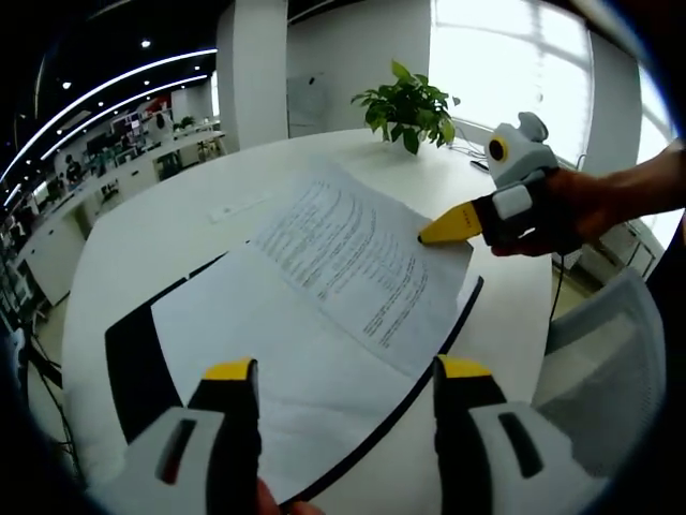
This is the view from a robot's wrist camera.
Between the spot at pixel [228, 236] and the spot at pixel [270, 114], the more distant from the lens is the spot at pixel [270, 114].
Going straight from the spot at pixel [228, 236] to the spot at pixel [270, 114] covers 274.2 cm.
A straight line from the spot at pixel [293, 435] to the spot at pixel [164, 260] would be 35.2 cm long.
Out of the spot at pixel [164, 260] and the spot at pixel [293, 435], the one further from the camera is the spot at pixel [164, 260].
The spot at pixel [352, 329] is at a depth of 22.1 cm.
